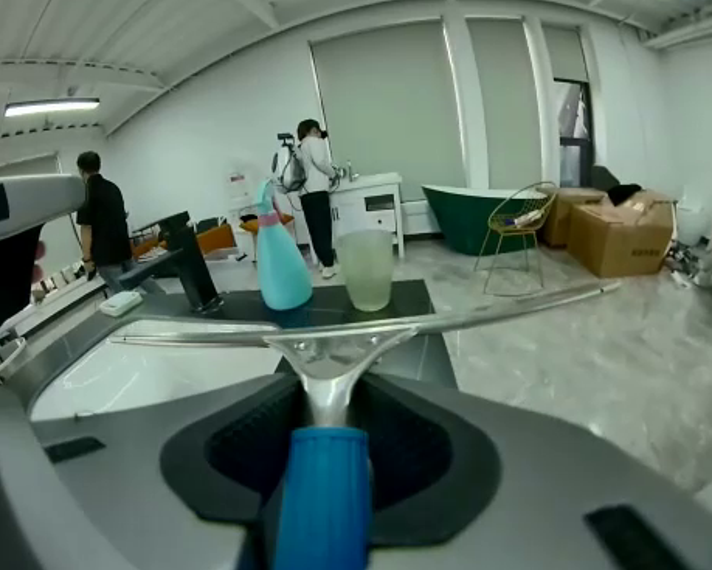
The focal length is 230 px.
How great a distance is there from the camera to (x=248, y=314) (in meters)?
0.353

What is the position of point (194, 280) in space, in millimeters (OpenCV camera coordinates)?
(-280, -3, 353)

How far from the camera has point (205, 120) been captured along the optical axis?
2294mm

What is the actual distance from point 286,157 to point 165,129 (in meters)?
2.619

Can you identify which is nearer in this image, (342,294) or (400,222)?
(342,294)

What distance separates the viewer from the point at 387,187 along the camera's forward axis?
6.786 feet

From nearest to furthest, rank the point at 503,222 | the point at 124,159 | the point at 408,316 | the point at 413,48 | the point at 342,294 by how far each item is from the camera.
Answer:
1. the point at 408,316
2. the point at 342,294
3. the point at 503,222
4. the point at 413,48
5. the point at 124,159

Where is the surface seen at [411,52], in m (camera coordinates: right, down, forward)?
(0.686, -2.488, 1.823)

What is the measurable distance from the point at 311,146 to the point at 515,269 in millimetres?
2016

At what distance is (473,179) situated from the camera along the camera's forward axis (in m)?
2.310

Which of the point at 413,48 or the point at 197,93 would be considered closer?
the point at 413,48

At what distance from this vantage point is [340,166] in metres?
2.475

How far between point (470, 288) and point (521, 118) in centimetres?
210.4

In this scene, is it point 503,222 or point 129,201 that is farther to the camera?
point 129,201

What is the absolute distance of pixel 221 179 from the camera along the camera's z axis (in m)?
2.677

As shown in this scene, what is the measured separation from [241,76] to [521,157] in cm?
350.6

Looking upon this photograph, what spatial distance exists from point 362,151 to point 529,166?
1.985m

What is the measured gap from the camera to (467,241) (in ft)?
6.925

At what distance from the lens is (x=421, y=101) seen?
2098mm

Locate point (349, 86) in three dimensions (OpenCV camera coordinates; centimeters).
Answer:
(-1.9, -221.2, 209.0)

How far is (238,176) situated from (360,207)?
64.47 inches

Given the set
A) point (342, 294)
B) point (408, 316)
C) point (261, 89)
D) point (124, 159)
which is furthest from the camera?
point (124, 159)

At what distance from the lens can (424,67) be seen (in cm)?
189.9
